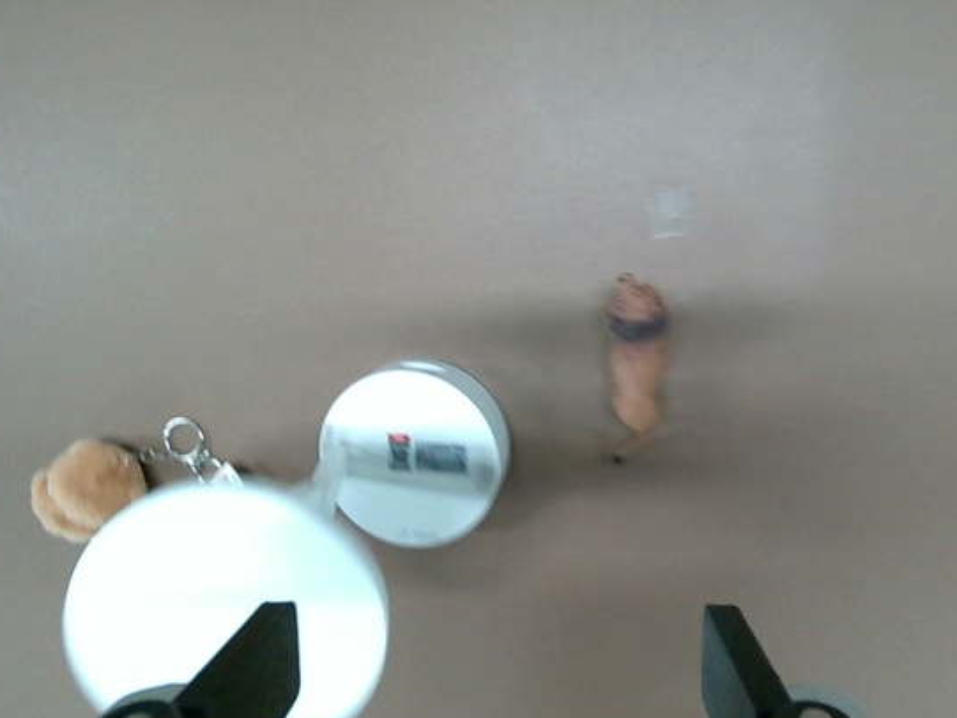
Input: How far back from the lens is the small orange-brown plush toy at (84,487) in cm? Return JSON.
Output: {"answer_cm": 45.7}
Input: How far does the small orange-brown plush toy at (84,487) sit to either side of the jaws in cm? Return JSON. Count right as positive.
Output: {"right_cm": -30.2}
